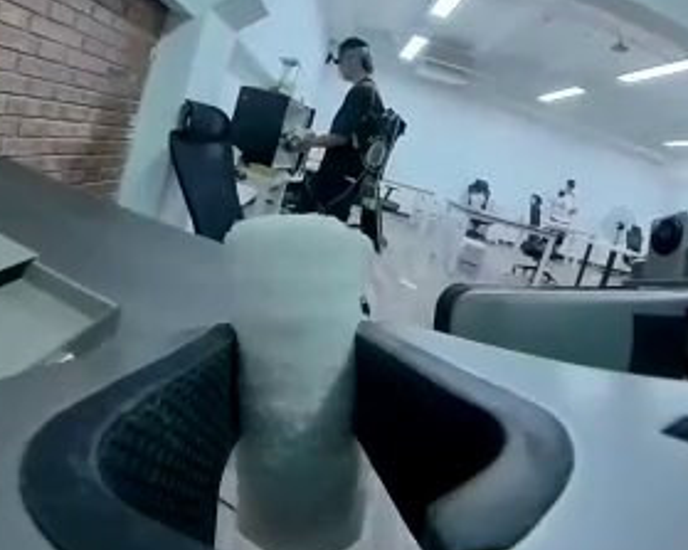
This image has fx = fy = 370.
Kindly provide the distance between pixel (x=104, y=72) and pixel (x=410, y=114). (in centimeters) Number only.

428

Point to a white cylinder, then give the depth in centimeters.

(x=302, y=353), 8 cm

